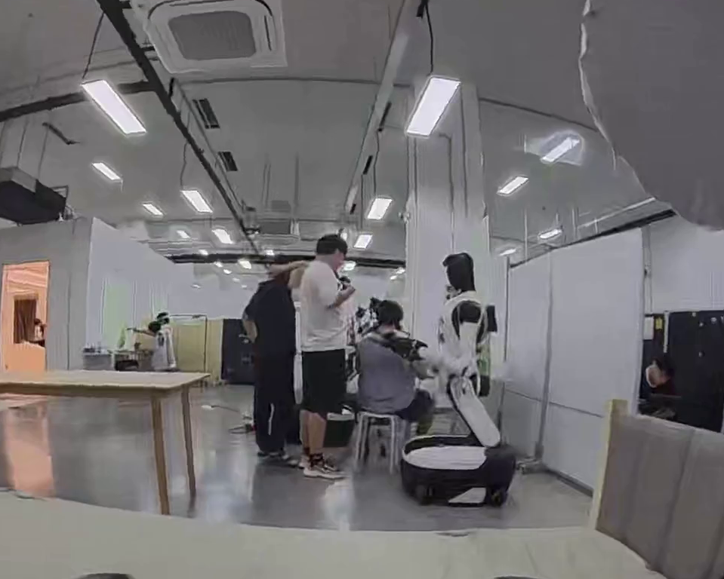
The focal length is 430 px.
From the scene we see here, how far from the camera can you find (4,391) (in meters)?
1.58

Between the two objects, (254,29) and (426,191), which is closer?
(254,29)

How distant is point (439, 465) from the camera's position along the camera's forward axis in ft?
7.74

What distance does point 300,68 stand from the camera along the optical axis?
5943 mm

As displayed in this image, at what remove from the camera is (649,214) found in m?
7.63

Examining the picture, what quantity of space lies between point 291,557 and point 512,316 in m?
3.58

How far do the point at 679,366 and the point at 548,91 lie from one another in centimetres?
457.8

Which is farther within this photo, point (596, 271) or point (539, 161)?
point (539, 161)

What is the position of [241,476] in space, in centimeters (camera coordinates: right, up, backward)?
(-85.7, -131.2, -275.4)

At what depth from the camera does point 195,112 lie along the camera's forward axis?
6888 mm

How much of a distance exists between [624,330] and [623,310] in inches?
5.05

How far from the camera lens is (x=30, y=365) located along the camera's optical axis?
6.10m

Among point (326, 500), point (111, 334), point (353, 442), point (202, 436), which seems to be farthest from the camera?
point (111, 334)

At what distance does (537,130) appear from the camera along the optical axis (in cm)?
719.1

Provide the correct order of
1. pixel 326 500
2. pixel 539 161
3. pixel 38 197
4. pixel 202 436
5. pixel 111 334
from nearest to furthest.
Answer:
pixel 326 500 → pixel 202 436 → pixel 38 197 → pixel 111 334 → pixel 539 161

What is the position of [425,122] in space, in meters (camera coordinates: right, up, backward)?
(0.725, 1.892, -4.648)

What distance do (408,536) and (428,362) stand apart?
150.8cm

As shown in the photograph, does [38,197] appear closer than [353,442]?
No

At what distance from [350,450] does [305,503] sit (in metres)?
0.98

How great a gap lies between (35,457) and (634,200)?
35.980 feet

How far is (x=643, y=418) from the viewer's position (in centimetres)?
93.2

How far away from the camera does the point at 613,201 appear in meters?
8.66

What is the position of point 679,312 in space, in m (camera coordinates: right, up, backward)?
(3.198, -0.030, -3.631)
